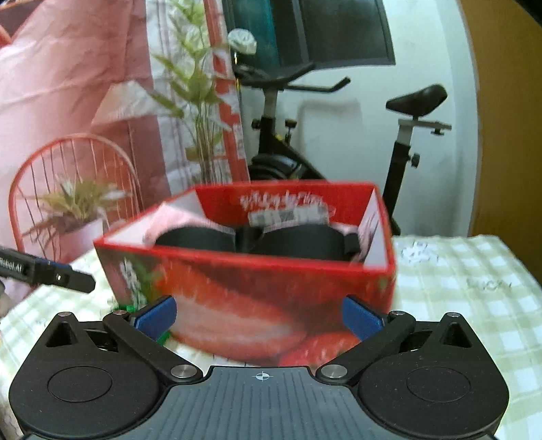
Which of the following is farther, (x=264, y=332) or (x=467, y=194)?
(x=467, y=194)

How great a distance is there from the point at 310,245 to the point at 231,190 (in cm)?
21.1

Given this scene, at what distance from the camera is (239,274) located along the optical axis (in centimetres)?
18.2

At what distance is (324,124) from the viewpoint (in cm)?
124.2

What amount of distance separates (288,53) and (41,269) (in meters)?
1.64

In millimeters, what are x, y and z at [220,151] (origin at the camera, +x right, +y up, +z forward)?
(-197, 273, 971)

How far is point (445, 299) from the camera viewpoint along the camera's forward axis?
27.1 centimetres

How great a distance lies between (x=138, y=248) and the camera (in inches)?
8.45

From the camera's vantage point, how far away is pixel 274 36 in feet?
4.47

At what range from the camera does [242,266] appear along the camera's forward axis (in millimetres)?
178

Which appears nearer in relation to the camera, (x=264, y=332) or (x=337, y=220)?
(x=264, y=332)

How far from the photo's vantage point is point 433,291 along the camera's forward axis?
294mm

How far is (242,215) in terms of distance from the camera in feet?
1.41

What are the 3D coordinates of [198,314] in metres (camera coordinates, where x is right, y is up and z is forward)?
(-0.067, -0.088, 0.218)

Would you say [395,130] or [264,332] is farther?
[395,130]

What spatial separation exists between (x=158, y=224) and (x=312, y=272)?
0.23 metres

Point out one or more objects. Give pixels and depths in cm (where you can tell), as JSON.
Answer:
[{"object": "potted plant", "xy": [77, 210], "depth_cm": 54.7}, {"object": "red wire chair", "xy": [73, 176]}]

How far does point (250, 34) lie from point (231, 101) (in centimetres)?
79.6
